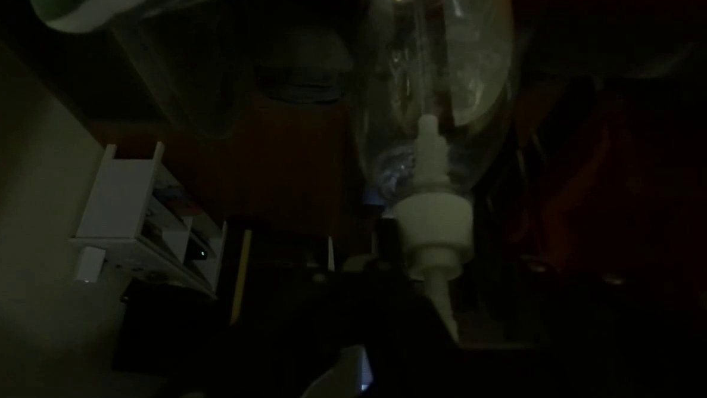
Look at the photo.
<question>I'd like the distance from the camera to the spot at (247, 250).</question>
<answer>348.7 cm, roughly.</answer>
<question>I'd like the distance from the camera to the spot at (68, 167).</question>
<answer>218.1 cm, roughly.</answer>
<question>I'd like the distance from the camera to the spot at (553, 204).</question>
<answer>199.1 cm, roughly.</answer>
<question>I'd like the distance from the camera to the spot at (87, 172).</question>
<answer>233.8 cm, roughly.</answer>
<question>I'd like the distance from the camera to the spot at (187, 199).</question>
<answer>285.2 cm, roughly.</answer>
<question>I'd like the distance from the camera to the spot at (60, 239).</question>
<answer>214.1 cm, roughly.</answer>
